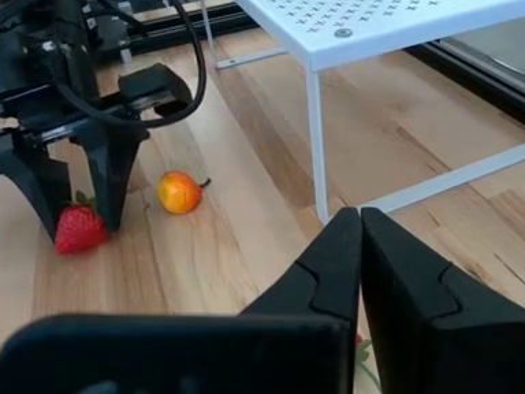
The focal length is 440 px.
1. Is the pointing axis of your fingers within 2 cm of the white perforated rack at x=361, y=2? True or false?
false
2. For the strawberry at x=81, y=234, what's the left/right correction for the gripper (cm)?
17.4 cm left
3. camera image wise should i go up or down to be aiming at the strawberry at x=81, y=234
down
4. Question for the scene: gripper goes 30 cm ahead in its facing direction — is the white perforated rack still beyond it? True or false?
false
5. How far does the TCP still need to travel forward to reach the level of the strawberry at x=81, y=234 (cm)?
approx. 16.5 cm
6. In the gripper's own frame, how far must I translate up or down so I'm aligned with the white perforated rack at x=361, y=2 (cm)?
4.4 cm up
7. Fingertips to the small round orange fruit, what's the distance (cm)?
approx. 24.5 cm
